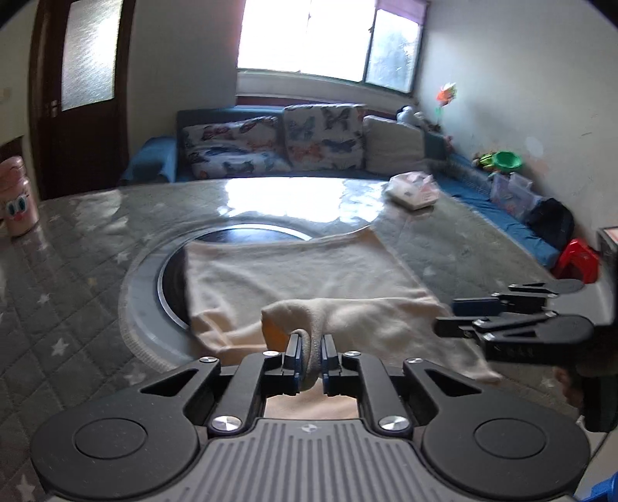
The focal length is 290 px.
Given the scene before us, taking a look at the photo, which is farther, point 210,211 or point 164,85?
point 164,85

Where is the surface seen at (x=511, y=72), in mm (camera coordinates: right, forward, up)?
(1740, 1556, 1733)

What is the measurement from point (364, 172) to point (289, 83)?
3.944 feet

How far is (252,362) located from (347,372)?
0.039 m

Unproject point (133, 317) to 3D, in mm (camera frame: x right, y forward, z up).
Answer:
(-191, 264, -49)

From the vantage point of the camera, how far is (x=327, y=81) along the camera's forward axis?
2.347 metres

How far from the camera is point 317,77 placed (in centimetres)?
232.4

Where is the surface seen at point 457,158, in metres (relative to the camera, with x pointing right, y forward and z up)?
(1.391, 2.308, 1.080)

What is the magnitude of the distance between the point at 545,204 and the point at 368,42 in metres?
2.387

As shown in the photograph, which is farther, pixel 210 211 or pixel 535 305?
pixel 210 211

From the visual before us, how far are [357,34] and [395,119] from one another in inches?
41.87

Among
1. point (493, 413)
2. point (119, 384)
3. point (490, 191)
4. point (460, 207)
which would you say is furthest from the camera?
point (490, 191)

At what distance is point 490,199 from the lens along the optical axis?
1921 millimetres

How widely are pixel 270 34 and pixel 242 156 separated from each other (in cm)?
158.7

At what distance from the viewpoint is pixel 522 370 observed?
0.263m

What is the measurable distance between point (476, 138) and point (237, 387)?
2.900 m

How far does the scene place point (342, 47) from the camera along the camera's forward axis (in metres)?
2.277

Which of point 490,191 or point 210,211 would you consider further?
point 490,191

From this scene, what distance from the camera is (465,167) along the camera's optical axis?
2153mm

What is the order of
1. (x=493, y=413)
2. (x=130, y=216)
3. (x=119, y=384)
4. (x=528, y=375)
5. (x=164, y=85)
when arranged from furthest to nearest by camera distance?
(x=164, y=85), (x=130, y=216), (x=528, y=375), (x=119, y=384), (x=493, y=413)

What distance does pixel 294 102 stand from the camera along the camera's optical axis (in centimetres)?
213.6

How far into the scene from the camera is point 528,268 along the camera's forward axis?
47.8 cm

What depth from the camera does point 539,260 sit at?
129.4 cm
